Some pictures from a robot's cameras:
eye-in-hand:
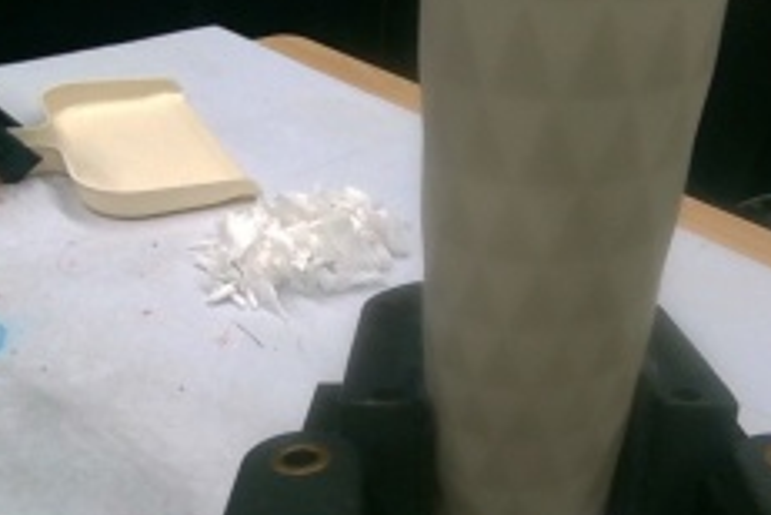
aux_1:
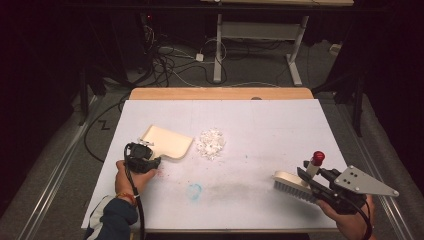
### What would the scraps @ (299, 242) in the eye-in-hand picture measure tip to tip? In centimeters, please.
about 12.4 cm

